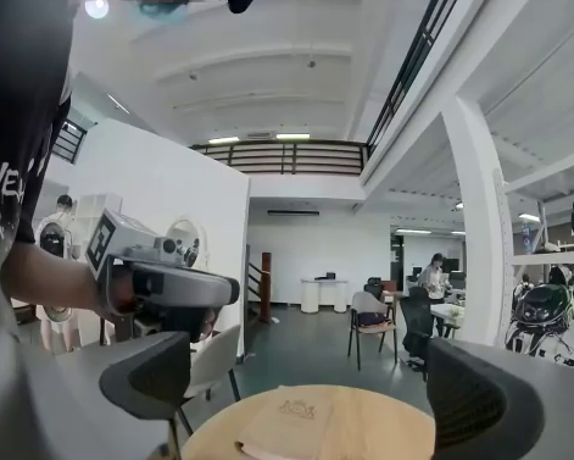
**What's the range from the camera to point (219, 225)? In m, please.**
1.973

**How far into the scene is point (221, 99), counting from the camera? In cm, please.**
539.3

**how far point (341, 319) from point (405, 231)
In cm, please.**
298.7

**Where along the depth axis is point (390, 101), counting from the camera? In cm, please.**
237.1

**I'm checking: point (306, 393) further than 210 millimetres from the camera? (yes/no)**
Yes

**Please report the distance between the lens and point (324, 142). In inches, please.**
145.3

